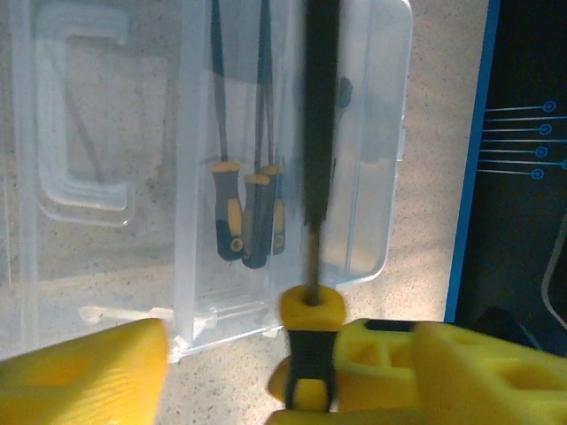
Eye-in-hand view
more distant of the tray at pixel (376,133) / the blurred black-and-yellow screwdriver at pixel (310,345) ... the tray
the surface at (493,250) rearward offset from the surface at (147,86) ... 38.7 centimetres
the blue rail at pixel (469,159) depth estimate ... 62.4 centimetres
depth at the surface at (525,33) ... 58.1 centimetres
